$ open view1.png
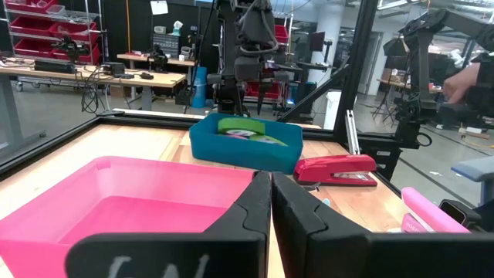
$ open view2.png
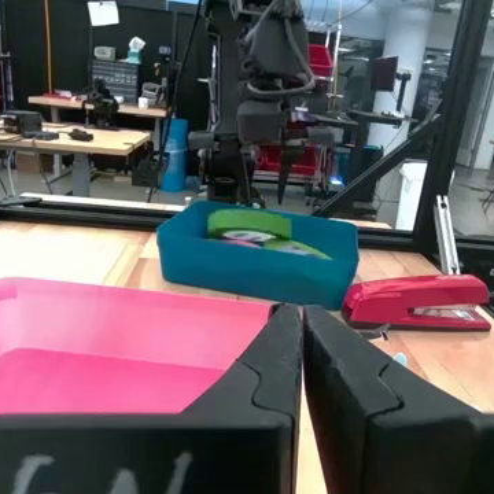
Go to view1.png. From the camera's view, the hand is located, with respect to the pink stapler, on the left.
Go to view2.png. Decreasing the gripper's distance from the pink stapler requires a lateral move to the right.
